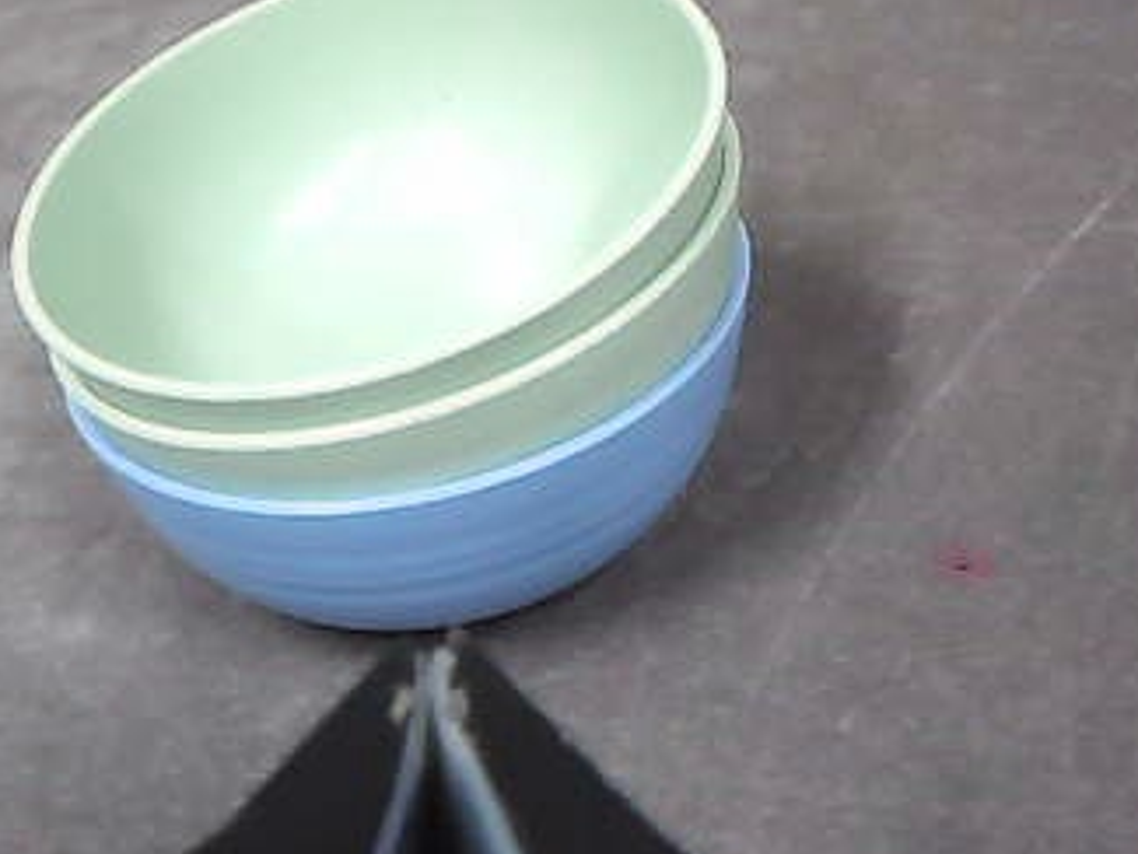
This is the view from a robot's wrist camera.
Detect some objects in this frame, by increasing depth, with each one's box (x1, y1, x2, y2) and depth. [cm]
1. light green bowl: [53, 122, 742, 497]; 25.6 cm
2. blue bowl: [70, 228, 753, 630]; 26.7 cm

